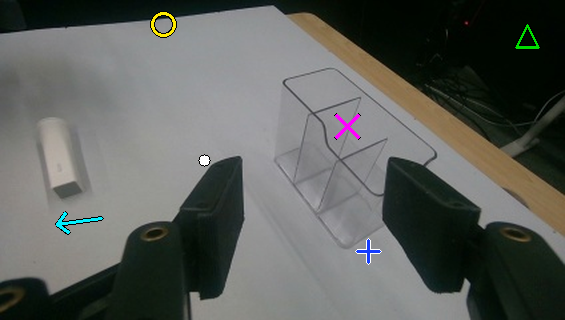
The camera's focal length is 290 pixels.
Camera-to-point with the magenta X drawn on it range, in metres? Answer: 0.277 m
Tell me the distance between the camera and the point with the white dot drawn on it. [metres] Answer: 0.315 m
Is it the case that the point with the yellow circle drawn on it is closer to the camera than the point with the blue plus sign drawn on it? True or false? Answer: False
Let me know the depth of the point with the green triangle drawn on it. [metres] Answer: 1.548 m
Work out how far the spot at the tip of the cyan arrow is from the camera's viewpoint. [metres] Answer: 0.246 m
